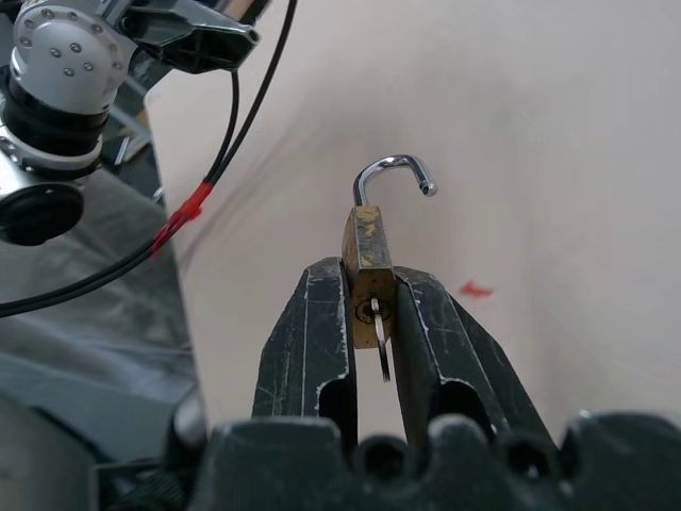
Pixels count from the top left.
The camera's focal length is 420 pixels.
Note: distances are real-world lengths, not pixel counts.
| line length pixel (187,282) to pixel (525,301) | 231 millimeters |
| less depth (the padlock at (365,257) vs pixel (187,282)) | the padlock at (365,257) |
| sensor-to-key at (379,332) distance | 90 millimeters |
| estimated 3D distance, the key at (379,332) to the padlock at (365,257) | 17 millimeters |
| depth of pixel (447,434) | 56 millimeters |
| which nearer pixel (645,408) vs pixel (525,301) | pixel (645,408) |
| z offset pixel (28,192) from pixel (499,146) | 49 millimeters |
